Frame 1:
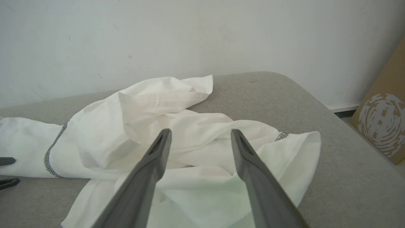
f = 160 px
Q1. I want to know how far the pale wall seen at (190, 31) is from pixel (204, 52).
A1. approx. 7.5 cm

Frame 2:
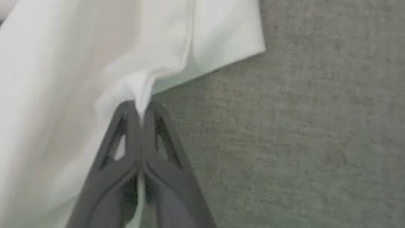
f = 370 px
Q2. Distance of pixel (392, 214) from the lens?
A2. approx. 12.6 cm

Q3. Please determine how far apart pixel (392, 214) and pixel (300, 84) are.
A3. approx. 4.7 cm

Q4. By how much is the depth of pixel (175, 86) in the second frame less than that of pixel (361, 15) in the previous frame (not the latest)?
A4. 32.2 cm

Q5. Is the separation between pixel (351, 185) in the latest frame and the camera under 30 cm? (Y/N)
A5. Y

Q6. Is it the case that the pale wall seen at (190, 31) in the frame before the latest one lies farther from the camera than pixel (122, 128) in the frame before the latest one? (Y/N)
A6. Y

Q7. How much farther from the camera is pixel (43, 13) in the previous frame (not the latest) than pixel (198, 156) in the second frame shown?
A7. 26.6 cm

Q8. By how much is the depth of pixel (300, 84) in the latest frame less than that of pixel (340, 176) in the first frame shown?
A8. 4.7 cm

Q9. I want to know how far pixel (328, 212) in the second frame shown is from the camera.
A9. approx. 12.5 cm

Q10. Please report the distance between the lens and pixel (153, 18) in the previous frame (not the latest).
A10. approx. 42.2 cm

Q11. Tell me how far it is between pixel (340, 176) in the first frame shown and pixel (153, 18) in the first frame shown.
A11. approx. 51.1 cm

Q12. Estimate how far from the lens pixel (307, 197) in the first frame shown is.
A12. approx. 16.2 cm

